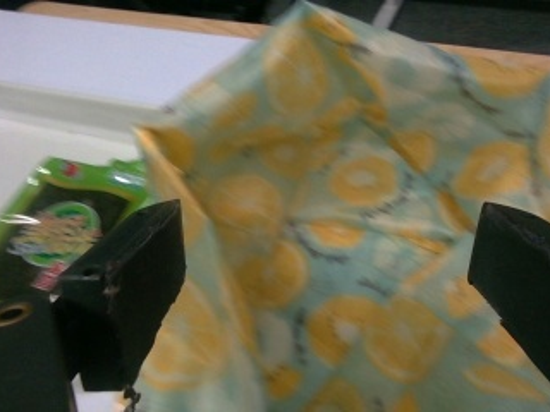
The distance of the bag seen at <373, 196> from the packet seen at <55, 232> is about two hundred twenty-two millimetres.
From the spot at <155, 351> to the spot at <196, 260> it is forty-four millimetres.
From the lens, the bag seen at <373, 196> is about two hundred fifty-three millimetres away.
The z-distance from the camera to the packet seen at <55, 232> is two hundred sixty-six millimetres.
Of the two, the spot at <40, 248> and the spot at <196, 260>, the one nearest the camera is the spot at <196, 260>.
